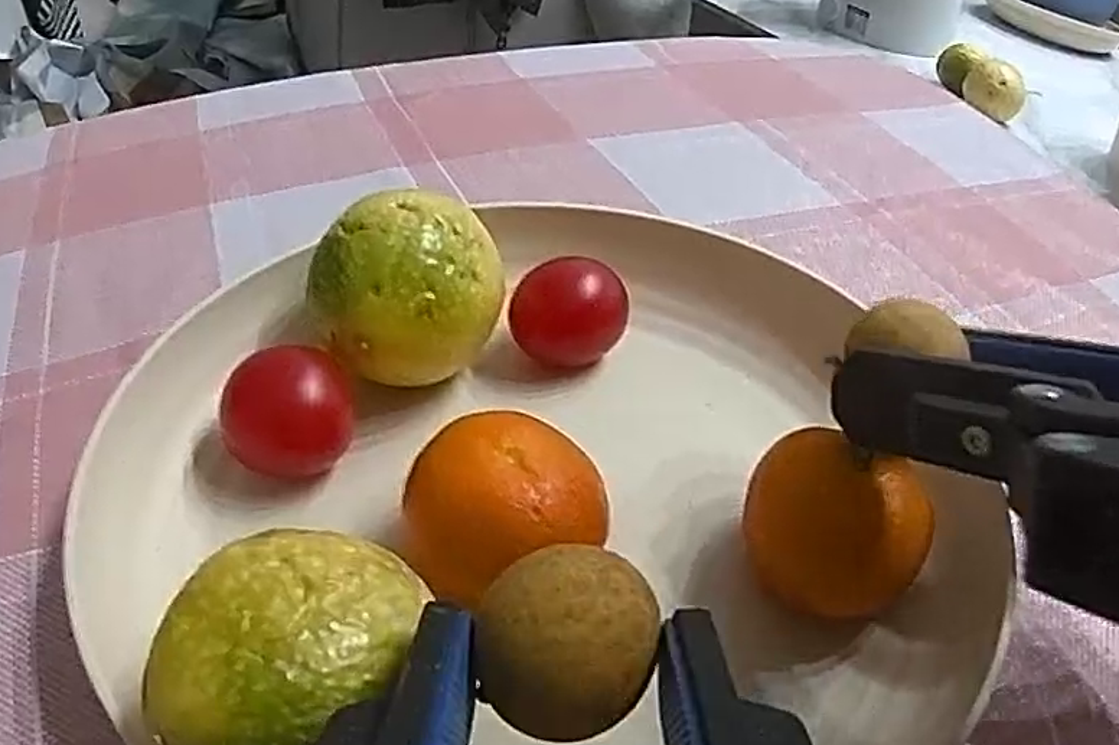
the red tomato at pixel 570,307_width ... 3.5 cm
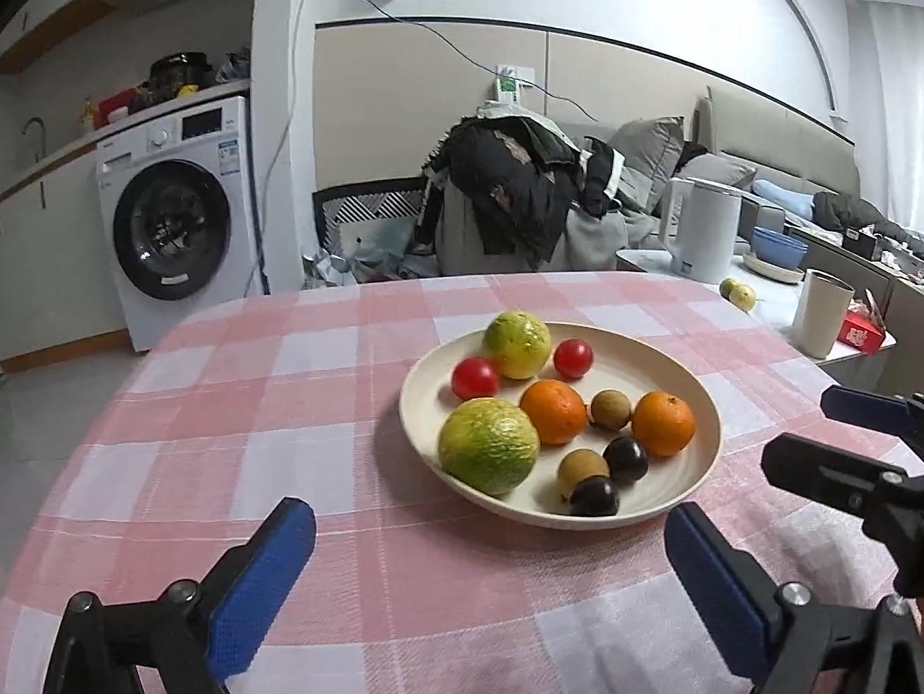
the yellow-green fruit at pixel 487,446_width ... 5.4 cm
